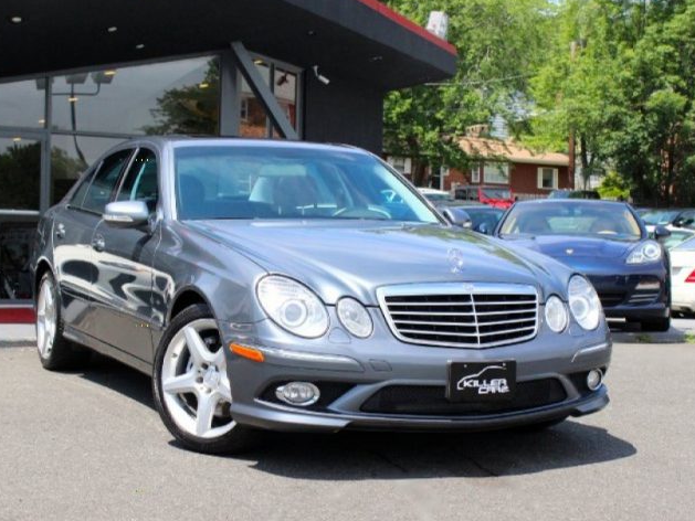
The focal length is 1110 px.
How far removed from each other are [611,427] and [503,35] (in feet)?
155

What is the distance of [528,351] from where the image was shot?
515 cm

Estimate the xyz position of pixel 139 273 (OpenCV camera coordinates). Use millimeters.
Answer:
(-1154, 71, 6170)

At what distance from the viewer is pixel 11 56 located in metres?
13.7

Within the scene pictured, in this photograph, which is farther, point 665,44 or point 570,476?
point 665,44

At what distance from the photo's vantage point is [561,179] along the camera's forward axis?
248ft

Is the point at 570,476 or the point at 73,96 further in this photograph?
the point at 73,96

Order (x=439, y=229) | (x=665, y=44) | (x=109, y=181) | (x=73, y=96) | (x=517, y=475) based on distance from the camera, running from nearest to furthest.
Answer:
(x=517, y=475), (x=439, y=229), (x=109, y=181), (x=73, y=96), (x=665, y=44)

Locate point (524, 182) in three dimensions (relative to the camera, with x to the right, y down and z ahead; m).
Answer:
(11.79, -5.19, 73.88)

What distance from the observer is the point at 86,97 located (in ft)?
49.9

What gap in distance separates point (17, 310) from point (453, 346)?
982 cm

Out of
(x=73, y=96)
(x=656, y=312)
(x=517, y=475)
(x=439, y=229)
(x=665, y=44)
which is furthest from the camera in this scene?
(x=665, y=44)

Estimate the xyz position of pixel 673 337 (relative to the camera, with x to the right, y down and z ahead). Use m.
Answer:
(3.45, 0.81, 11.69)

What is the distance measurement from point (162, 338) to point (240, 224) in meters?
0.76

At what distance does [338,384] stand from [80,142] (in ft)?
36.6

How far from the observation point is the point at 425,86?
155 feet

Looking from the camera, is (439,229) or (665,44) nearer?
(439,229)

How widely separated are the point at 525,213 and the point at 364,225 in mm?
7460

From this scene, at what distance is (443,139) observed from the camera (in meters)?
49.0

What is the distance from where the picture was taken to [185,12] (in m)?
12.6

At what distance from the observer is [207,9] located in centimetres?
1249

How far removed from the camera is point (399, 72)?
18.2 meters

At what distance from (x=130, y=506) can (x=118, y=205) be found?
7.31 ft
